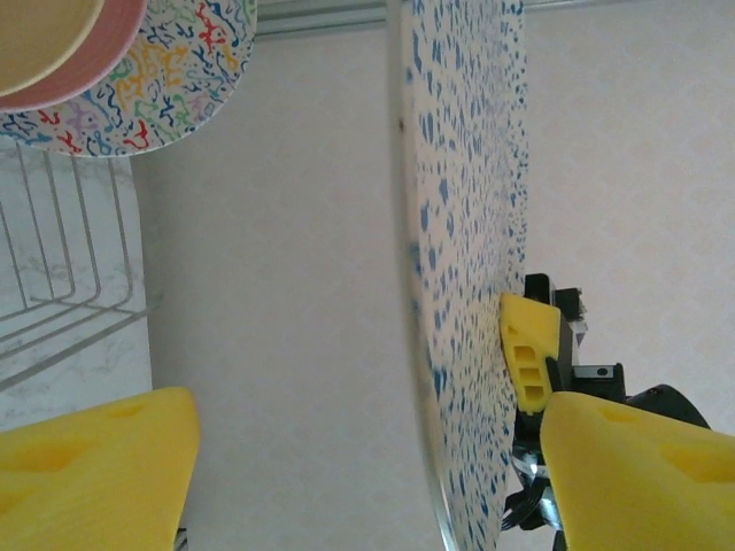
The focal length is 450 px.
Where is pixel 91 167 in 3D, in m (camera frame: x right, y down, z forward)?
(-0.315, -0.122, 0.511)

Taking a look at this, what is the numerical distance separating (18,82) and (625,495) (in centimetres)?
32.8

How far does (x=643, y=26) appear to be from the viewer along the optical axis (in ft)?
1.924

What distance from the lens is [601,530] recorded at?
0.237ft

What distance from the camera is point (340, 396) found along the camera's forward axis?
646 mm

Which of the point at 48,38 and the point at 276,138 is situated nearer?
the point at 48,38

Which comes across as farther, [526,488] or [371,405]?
[371,405]

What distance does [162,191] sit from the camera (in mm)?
659

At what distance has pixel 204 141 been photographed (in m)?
0.651

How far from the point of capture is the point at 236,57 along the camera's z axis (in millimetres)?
370

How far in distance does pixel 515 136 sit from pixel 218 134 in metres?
0.516

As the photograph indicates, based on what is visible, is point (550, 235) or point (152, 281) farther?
point (152, 281)

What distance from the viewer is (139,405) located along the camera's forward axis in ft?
0.269

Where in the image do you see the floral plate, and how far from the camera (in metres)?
[173,80], 0.358 metres

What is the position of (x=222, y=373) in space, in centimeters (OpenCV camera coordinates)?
(-21.2, 14.8, 66.1)

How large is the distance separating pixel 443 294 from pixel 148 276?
2.088 feet

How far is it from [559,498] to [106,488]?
0.080 meters

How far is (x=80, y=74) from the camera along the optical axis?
0.276 m
